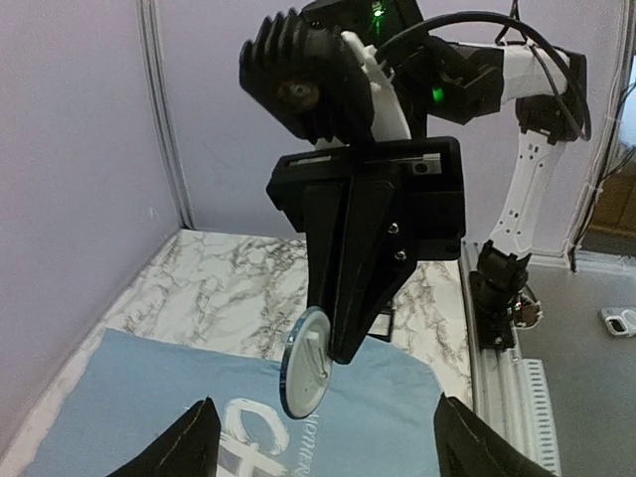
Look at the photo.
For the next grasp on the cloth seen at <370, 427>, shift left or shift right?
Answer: right
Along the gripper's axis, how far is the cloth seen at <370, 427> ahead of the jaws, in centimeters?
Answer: 20.5 cm
